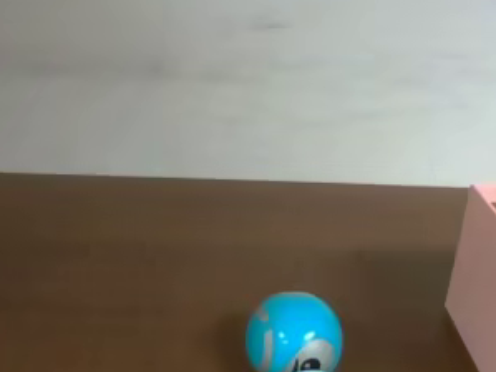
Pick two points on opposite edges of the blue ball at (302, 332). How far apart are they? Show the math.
Real span: about 5.7 cm
Endpoints: (245, 344), (338, 326)
Apparent span = sqrt((338 - 245)^2 + (344 - 326)^2) = 95 px
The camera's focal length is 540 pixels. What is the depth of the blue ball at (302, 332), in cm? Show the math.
Depth = focal length * real span / apparent span = 540 * 5.7 / 95 = 32.4 cm
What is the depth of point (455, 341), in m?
0.385
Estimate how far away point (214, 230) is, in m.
0.528
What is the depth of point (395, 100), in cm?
58.1
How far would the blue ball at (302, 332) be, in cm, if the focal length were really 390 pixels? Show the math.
Depth = focal length * real span / apparent span = 390 * 5.7 / 95 = 23.4 cm
